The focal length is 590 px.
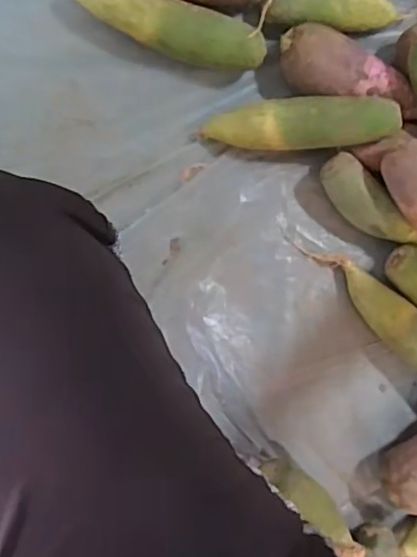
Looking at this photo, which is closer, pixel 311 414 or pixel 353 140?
pixel 353 140

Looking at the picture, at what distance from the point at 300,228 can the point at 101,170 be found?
0.247 meters

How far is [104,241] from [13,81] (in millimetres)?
439

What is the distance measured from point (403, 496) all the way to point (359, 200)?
336mm

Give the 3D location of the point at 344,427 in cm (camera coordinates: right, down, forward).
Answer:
(16.6, 18.1, 71.9)

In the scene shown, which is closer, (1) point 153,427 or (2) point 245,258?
(1) point 153,427

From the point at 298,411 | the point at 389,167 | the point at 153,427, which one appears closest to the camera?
the point at 153,427

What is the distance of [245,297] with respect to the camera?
697 millimetres

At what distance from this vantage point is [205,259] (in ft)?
2.276

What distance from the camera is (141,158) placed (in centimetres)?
68.7

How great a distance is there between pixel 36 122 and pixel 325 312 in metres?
0.405

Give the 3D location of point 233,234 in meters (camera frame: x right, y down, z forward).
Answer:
(0.030, -0.052, 0.691)

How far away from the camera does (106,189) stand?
2.251 feet

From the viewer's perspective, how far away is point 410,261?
2.214 ft

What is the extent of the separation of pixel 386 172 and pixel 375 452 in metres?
0.341

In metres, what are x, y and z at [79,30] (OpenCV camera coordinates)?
(-0.148, -0.287, 0.672)

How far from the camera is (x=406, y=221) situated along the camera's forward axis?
0.672m

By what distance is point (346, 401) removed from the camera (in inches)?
28.33

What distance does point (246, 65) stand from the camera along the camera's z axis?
2.120 feet

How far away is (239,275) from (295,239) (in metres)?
0.082

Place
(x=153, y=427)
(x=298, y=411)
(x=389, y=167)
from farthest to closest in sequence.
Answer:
(x=298, y=411) → (x=389, y=167) → (x=153, y=427)

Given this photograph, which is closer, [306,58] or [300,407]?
[306,58]

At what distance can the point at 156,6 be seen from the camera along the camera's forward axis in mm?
628
